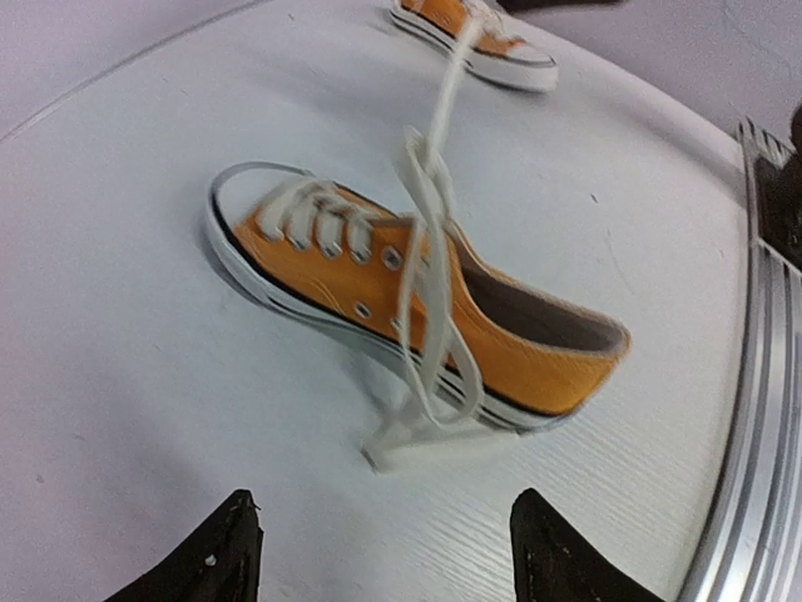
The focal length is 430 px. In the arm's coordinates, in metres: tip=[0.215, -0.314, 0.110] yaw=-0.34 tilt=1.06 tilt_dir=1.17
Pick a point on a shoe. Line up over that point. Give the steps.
Shoe: at (503, 59)
Going straight down, the gripper lands at: (367, 532)
Error right in the image: about 0.119 m
Error up in the image: about 0.403 m
Image right, in the arm's axes = (cos(yaw), sin(yaw)) = (cos(-0.34), sin(-0.34)) = (0.943, -0.333)
Image up, in the arm's axes = (-sin(yaw), cos(yaw)) = (0.333, 0.943)
Move = error right * image right + error up * image up = 0.119 * (0.943, -0.333) + 0.403 * (0.333, 0.943) = (0.246, 0.340) m
Target = tip + move = (0.215, -0.314) + (0.246, 0.340) = (0.461, 0.026) m
Length of the move = sqrt(0.246^2 + 0.340^2) = 0.420 m
Already lined up (within 0.02 m)? 0.420 >= 0.02, so no
